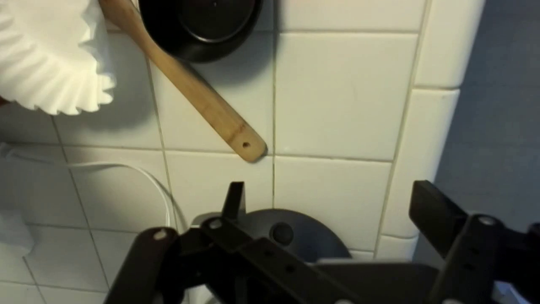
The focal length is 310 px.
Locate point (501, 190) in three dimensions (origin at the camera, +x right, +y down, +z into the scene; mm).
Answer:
(988, 156, 1334)

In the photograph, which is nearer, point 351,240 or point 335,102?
point 335,102

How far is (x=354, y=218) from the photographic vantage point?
322mm

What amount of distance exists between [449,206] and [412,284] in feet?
0.188

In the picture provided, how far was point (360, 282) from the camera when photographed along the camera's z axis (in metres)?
0.087

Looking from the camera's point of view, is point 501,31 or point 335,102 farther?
point 501,31

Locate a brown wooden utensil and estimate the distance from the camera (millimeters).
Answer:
(202, 99), 274 millimeters

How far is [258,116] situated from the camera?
284 mm

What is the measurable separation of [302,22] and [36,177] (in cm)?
33.5

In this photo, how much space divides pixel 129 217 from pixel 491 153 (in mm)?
1399

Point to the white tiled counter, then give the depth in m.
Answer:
(337,93), 0.266 m

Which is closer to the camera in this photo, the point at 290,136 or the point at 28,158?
the point at 290,136

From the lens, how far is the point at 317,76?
262 mm

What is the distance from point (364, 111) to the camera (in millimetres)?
270

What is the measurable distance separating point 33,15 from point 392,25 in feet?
0.956

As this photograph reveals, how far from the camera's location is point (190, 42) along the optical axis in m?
0.249

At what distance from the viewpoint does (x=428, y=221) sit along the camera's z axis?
144 millimetres

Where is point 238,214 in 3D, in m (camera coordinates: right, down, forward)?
(-0.014, 0.025, 0.128)

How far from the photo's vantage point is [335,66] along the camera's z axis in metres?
0.256
